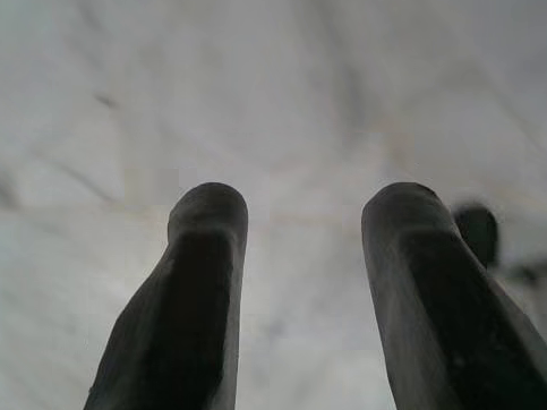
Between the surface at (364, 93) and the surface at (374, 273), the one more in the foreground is the surface at (374, 273).
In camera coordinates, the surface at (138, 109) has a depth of 67 cm.
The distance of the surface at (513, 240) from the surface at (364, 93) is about 28 cm.
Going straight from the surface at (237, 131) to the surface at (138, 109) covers 16 cm.
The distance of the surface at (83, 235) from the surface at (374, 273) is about 70 cm.
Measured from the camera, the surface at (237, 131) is 63 cm away.
